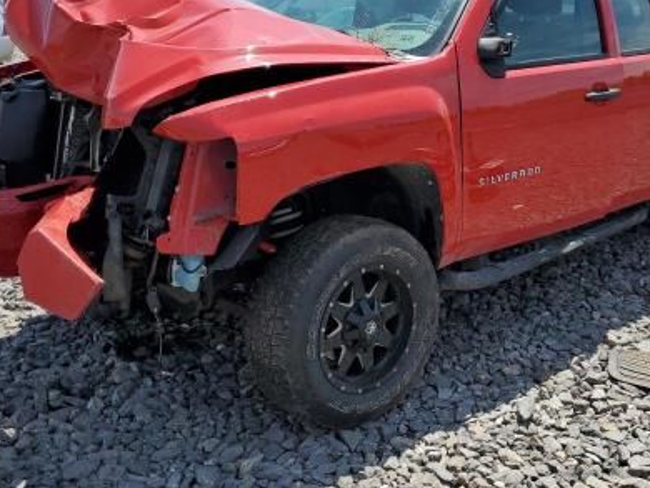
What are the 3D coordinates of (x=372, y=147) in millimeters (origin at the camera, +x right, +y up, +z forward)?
(183, 372, 3064)

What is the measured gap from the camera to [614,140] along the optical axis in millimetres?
4174

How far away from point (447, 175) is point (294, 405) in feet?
3.70

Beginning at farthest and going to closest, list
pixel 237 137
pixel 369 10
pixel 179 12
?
pixel 369 10
pixel 179 12
pixel 237 137

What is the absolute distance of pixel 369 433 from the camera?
3.31 meters

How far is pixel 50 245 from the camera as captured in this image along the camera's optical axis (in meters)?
2.81

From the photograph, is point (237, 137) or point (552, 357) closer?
point (237, 137)

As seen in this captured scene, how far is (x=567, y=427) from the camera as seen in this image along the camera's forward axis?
3346 mm

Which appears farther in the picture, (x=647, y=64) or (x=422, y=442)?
(x=647, y=64)

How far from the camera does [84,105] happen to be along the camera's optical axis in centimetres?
345

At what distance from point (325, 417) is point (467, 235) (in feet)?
3.41

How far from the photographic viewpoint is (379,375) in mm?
3366

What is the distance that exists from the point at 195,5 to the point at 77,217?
96cm

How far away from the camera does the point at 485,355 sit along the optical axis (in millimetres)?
3955

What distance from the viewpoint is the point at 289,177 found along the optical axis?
2.85 meters

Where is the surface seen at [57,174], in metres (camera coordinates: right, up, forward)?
(-1.18, 0.31, 3.63)

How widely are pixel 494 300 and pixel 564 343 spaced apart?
0.59 m

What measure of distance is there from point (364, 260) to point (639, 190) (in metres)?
2.25

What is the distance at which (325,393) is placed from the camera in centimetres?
314

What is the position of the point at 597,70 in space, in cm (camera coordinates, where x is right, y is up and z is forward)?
(140, 89, 400)

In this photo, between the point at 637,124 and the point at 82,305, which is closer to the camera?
the point at 82,305

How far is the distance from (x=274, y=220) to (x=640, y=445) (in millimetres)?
1723

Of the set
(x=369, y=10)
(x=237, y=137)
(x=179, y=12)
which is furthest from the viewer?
(x=369, y=10)
